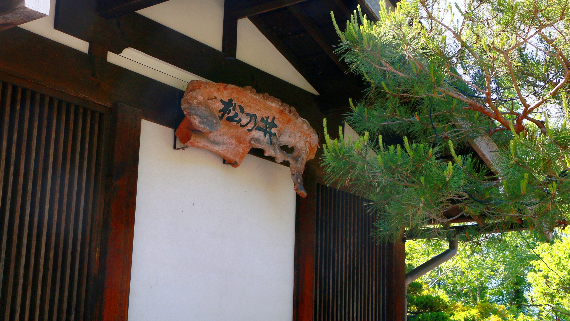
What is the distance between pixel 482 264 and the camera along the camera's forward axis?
60.5 feet

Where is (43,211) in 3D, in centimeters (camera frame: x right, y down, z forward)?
(-136, 28, 274)

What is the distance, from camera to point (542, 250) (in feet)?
45.8

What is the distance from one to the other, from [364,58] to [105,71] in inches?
64.3

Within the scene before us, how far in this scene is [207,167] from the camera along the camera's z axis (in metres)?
3.67

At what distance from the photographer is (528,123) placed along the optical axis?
11.3 feet

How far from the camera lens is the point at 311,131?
4.07m

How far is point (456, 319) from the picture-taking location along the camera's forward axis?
10.0m

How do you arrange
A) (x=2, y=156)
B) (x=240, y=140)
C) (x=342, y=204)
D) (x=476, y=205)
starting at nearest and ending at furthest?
(x=2, y=156)
(x=476, y=205)
(x=240, y=140)
(x=342, y=204)

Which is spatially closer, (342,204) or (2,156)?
(2,156)

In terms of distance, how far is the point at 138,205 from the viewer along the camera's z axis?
10.4 ft

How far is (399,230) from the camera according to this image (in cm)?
350

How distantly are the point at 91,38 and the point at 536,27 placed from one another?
2.67 metres

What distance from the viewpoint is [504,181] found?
2.66 metres

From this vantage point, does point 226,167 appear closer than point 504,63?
No

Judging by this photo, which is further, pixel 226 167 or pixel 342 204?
pixel 342 204

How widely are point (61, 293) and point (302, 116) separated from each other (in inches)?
97.7

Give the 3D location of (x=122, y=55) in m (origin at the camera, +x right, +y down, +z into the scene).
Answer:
(-1.08, -0.70, 3.25)

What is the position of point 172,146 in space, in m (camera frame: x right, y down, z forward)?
(-0.80, -0.10, 3.46)

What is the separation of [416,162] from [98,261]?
1.97 m

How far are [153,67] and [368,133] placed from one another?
64.1 inches

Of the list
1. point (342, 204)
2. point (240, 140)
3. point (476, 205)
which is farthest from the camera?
point (342, 204)

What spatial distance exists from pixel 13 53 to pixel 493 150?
11.5ft
